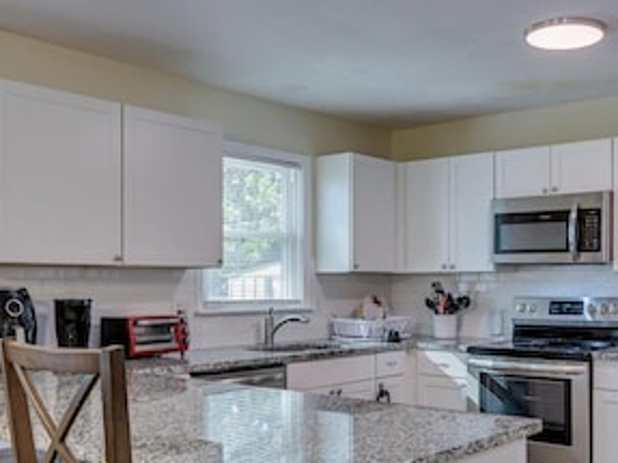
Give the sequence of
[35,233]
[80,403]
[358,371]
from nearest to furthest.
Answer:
[80,403] < [35,233] < [358,371]

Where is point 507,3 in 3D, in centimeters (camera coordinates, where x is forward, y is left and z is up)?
(302, -79, 91)

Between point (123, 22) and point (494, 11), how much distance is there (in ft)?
5.18

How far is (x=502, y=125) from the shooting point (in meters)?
4.99

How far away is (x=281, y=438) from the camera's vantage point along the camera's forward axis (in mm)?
1715

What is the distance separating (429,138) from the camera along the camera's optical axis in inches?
214

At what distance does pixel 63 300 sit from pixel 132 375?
73cm

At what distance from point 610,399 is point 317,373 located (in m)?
1.54

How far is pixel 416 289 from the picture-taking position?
5.35 m

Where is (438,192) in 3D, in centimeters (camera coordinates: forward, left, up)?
(494, -86, 25)

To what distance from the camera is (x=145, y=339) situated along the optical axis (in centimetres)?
375

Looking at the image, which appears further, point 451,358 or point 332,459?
point 451,358

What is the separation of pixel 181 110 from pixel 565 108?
2.33m

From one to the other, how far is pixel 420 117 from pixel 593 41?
6.44 ft

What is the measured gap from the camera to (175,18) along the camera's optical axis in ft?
10.9

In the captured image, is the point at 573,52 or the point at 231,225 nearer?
the point at 573,52

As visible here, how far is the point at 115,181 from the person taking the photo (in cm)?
362

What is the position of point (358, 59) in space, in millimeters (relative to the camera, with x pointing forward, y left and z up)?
(3833, -256, 854)

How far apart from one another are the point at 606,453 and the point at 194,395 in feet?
7.89

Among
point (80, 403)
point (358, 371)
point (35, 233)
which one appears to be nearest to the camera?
point (80, 403)

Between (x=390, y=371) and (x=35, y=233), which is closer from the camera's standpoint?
(x=35, y=233)

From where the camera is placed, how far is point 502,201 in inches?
179

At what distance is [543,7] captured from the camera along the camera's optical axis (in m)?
3.04
